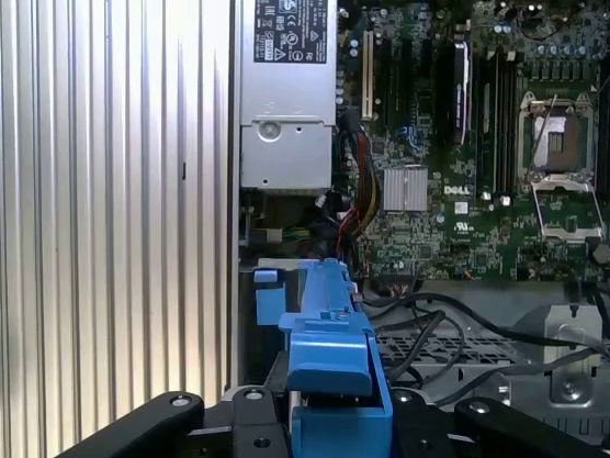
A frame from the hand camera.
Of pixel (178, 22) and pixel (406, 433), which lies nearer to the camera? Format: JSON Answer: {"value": "pixel (406, 433)"}
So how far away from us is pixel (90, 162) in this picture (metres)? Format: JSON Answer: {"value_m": 0.457}
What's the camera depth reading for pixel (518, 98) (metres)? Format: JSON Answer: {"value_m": 0.450}
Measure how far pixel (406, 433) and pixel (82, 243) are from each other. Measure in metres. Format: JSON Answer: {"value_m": 0.447}
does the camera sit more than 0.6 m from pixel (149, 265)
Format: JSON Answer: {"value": false}
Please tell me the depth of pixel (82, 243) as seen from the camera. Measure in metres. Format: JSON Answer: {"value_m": 0.456}
